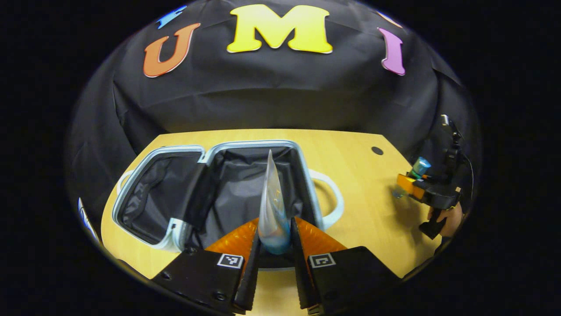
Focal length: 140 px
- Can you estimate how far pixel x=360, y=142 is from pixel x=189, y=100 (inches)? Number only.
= 26.3
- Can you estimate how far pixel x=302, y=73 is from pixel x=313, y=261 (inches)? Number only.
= 18.6
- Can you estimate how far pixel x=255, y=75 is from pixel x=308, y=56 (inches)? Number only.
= 7.0
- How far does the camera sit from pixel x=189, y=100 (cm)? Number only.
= 38.7
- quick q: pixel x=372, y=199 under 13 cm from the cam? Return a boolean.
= False
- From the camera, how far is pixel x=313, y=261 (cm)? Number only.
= 5.6
